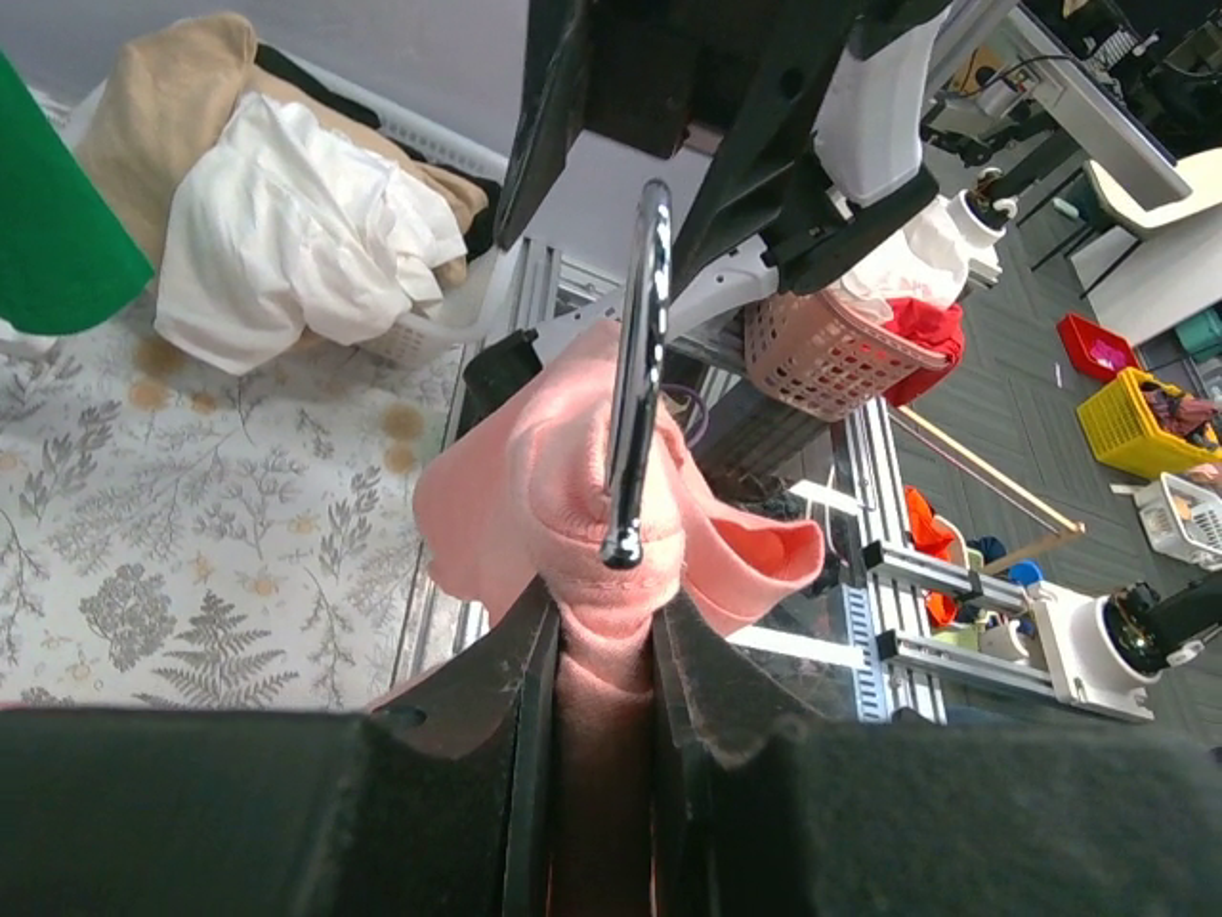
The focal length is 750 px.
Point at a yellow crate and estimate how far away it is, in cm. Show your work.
Location: (1127, 438)
Edges: (1100, 389), (1173, 473)
Size in the image = sqrt((1173 - 1100)**2 + (473 - 389)**2) = 111 px
Actual size ~ 47.1 cm
Distance = focal length * actual size / size in the image = 750 * 47.1 / 111 = 318.2 cm
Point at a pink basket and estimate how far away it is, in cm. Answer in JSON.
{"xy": [816, 358], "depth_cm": 86.0}
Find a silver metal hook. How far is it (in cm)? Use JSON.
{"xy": [646, 291], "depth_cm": 10.5}
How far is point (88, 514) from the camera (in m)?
0.530
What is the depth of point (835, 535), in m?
0.893
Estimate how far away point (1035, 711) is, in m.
0.034
